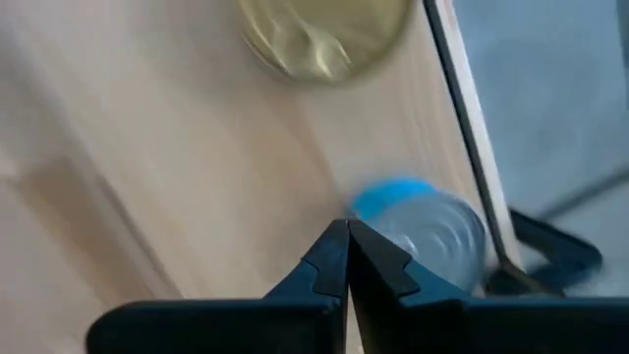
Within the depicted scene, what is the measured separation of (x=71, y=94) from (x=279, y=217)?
124mm

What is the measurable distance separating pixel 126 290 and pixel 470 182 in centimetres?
25.1

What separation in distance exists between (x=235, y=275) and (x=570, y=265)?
25.9 centimetres

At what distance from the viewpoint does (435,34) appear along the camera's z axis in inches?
7.65

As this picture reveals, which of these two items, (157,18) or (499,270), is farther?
(499,270)

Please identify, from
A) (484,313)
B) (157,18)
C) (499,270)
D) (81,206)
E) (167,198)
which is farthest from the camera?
(499,270)

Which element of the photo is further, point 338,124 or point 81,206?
point 81,206

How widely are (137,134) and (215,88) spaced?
0.047 m

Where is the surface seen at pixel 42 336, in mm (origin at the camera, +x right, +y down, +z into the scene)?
(-195, 111, 222)

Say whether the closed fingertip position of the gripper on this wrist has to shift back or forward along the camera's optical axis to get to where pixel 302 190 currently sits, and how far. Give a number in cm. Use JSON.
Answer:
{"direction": "forward", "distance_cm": 8.1}

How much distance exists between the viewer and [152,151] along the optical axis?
169mm

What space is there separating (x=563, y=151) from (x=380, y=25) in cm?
88.2

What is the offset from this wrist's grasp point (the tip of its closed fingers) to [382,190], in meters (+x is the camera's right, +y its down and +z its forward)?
(0.027, -0.011, 0.083)

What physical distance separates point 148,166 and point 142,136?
0.016m

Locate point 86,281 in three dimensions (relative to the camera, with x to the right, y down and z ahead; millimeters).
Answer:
(-163, 72, 219)

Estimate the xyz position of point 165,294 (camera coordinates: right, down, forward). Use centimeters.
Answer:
(-11.4, 8.6, 23.3)

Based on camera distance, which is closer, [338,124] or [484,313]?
[484,313]

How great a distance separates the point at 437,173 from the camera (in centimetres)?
20.5

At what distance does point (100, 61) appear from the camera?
0.155 meters

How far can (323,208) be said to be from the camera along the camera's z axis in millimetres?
196

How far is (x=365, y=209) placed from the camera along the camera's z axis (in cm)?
18.3

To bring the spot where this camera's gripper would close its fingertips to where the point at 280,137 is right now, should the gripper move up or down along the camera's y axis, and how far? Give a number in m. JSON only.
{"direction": "up", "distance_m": 0.042}

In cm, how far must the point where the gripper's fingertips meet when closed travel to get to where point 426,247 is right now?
8.6

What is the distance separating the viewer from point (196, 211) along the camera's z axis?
0.593 feet

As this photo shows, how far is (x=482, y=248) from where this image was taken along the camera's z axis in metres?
0.187

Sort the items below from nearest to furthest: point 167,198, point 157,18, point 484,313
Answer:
point 484,313 → point 157,18 → point 167,198

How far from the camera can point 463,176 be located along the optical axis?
208 mm
